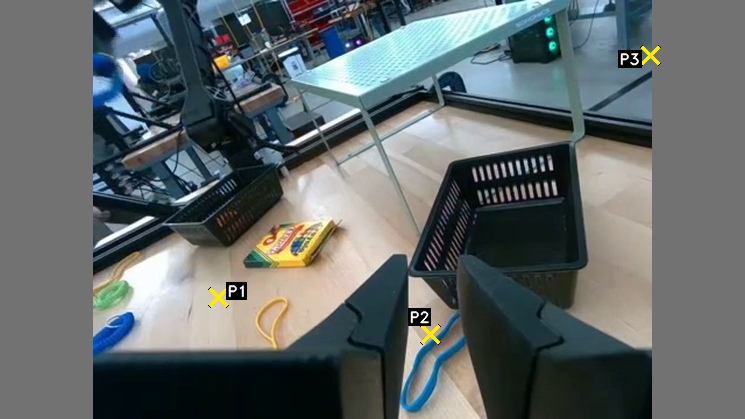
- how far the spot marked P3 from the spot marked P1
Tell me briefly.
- I'd say 3230 mm.
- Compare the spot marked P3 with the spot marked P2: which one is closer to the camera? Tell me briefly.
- Pretty sure it's the spot marked P2.
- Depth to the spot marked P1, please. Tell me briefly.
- 443 mm or so.
